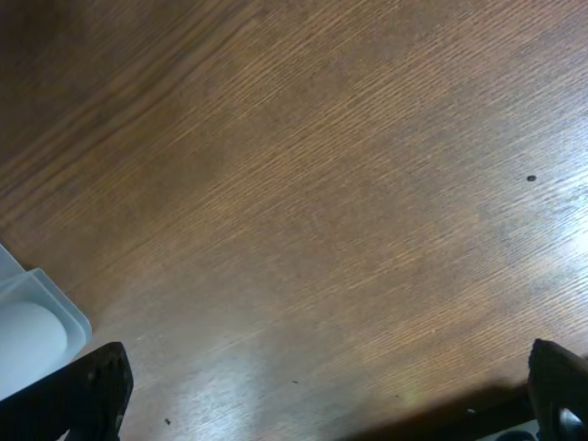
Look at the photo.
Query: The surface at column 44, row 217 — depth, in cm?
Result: 31.9 cm, roughly.
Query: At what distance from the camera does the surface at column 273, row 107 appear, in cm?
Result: 25.5 cm.
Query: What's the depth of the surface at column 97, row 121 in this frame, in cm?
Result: About 28.4 cm.
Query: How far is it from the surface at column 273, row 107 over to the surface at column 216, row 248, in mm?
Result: Approximately 111 mm.
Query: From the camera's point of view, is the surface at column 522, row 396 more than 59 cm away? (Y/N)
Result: N
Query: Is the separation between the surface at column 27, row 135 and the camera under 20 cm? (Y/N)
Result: N
